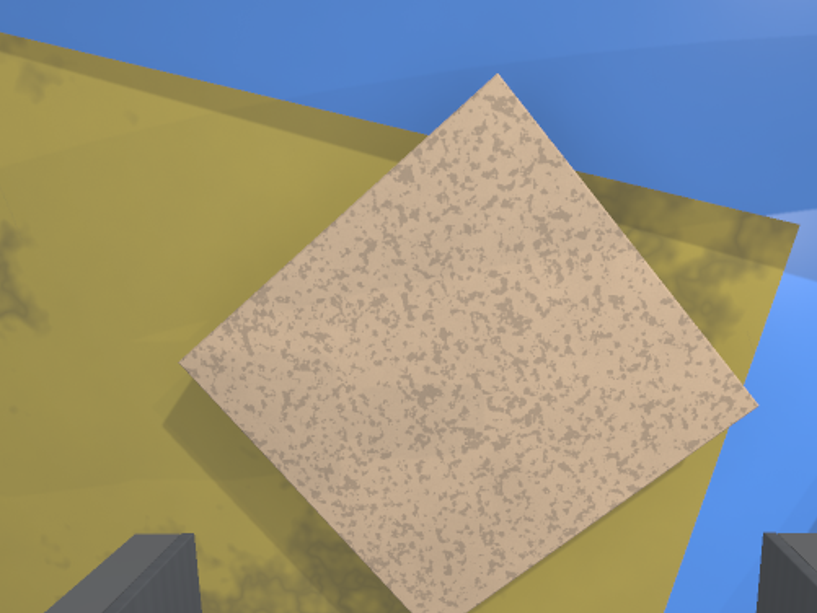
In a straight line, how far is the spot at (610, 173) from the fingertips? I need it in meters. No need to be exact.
0.17 metres.
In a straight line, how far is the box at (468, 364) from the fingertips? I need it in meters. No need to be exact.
0.11 metres.
